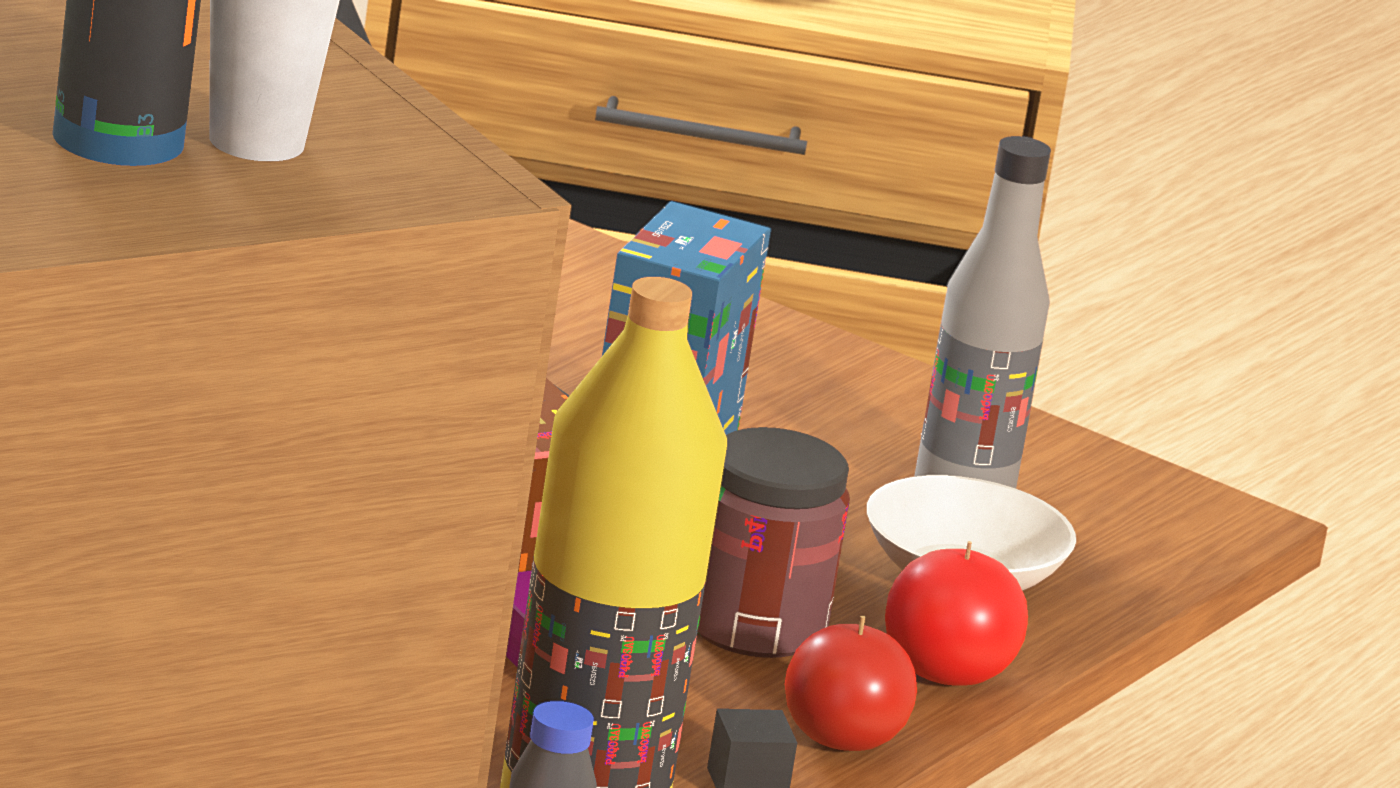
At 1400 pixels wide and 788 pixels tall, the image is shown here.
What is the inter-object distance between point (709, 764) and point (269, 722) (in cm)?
37.7

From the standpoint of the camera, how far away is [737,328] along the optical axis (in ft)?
11.563

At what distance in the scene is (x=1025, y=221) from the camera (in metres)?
3.508

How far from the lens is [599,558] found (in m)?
3.063

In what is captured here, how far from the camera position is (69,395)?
9.185ft

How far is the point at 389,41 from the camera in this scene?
4.628 m

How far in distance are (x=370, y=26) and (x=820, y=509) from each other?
1322 millimetres

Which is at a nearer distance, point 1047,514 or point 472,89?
point 1047,514

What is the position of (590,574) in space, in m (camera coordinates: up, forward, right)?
(-0.090, 3.068, -0.055)

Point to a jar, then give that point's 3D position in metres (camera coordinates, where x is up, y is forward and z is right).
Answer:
[774, 542], at (-0.081, 3.350, 0.041)

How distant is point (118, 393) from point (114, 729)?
0.180 meters

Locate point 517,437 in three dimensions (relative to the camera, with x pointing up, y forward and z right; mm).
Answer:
(-21, 2951, -88)

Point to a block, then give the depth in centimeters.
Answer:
[751, 749], 321.8 centimeters

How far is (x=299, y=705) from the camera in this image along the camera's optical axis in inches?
116.21

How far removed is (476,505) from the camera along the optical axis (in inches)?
116.39

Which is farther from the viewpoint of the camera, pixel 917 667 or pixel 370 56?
pixel 917 667

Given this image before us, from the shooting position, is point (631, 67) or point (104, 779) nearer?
point (104, 779)

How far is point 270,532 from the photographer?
9.502 ft

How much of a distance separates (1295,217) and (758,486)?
2.953 m
